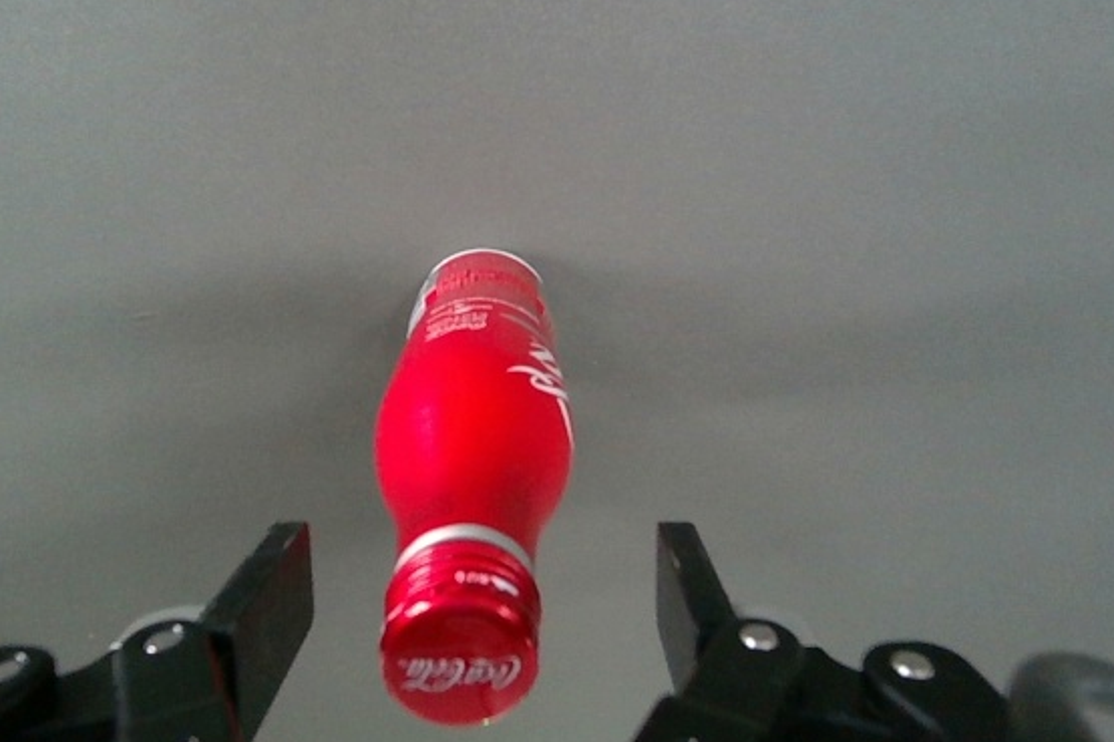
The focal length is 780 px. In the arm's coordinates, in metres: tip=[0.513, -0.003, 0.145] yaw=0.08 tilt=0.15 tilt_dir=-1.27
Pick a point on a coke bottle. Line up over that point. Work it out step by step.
Coke bottle: pixel (469, 465)
Spot straight below the gripper: (473, 550)
Gap right in the image ≈ 0.000 m
Gap up in the image ≈ 0.019 m
Image right, in the arm's axes = (cos(yaw), sin(yaw)) = (cos(0.08), sin(0.08)) = (0.997, 0.080)
Image up, in the arm's axes = (-sin(yaw), cos(yaw)) = (-0.080, 0.997)
Move = gap right × image right + gap up × image up = 0.000 × (0.997, 0.080) + 0.019 × (-0.080, 0.997) = (-0.002, 0.019) m
Target = tip + move = (0.513, -0.003) + (-0.002, 0.019) = (0.511, 0.016) m
Length of the move = √((-0.002)² + 0.019²) = 0.019 m
Lined up already (within 0.02 m)? 0.019 < 0.02, so yes
